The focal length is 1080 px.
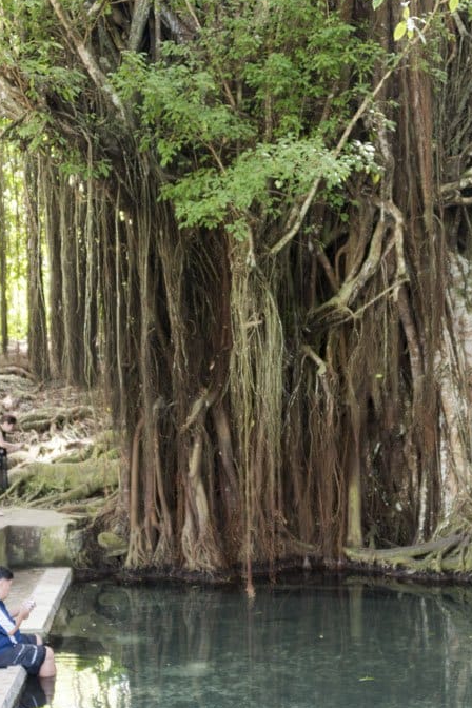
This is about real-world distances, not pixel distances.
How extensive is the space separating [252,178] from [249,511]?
2.54 meters

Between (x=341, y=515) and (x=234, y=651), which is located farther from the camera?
(x=341, y=515)

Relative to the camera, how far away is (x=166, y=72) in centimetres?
729

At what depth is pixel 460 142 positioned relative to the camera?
8897 mm

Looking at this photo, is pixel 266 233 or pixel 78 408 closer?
pixel 266 233

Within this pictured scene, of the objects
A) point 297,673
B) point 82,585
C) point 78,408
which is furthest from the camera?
point 78,408

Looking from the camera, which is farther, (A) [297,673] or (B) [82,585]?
(B) [82,585]

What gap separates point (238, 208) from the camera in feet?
24.6

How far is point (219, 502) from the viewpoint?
343 inches

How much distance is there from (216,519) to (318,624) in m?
2.00

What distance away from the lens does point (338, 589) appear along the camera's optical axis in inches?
311

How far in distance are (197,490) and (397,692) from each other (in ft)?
11.5

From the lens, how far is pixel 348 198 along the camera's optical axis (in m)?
8.37

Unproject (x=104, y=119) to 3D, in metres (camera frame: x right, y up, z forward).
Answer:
(-0.90, 1.61, 7.55)

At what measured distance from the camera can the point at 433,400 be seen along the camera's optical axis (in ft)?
27.9

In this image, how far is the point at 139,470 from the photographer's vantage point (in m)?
8.69

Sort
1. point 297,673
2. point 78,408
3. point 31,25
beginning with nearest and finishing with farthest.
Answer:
point 297,673
point 31,25
point 78,408

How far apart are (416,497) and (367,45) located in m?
3.55

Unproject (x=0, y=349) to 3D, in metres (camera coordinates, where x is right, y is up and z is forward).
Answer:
(-2.97, 0.05, 13.86)

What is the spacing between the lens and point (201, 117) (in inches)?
285

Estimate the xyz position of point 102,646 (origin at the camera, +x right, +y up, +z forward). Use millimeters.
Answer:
(-770, -1690, 6227)

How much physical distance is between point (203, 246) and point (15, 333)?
30.1 ft

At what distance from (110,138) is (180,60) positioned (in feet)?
2.62
